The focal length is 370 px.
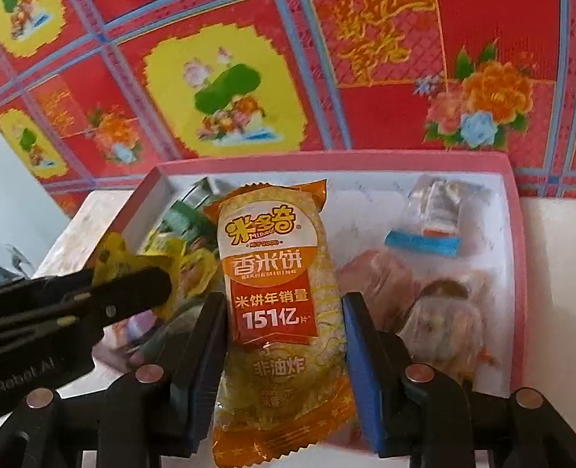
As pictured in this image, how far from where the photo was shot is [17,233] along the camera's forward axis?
73.7 cm

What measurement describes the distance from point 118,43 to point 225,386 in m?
0.239

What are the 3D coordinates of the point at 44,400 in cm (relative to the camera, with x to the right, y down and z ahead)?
(-5.3, 3.8, 6.3)

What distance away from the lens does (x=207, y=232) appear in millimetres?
247

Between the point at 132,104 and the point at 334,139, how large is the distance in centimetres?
16.3

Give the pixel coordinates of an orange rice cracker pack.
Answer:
(278, 285)

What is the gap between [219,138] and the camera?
27.2 centimetres

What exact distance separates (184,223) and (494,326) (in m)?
0.204

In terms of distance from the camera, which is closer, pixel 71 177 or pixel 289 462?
pixel 289 462

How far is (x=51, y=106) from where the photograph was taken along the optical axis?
0.295m

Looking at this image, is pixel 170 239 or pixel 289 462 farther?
pixel 170 239

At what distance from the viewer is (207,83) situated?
23.3cm

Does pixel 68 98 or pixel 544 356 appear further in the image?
pixel 68 98

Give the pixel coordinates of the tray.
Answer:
(515, 261)

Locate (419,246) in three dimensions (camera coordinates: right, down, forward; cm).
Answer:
(7.2, 0.8, 19.7)

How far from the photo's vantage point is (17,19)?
8.50 inches

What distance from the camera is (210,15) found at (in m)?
0.190

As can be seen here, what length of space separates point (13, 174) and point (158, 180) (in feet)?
1.219

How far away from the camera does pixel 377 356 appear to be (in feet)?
0.275
